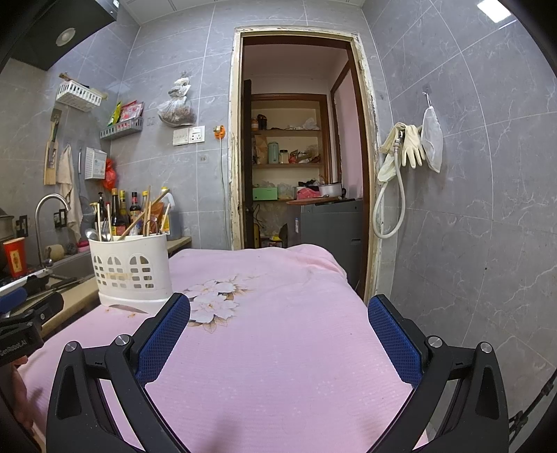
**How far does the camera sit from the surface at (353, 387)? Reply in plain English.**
The distance between the lens and the surface at (353, 387) is 6 inches.

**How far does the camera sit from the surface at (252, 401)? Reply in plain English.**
The distance between the lens and the surface at (252, 401) is 6 inches.

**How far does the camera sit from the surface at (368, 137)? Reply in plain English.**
The distance between the lens and the surface at (368, 137) is 39 inches.

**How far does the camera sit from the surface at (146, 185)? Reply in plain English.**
The distance between the lens and the surface at (146, 185) is 38 inches.

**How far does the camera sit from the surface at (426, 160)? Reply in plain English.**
The distance between the lens and the surface at (426, 160) is 27 inches.

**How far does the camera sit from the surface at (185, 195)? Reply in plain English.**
The distance between the lens and the surface at (185, 195) is 38 inches.

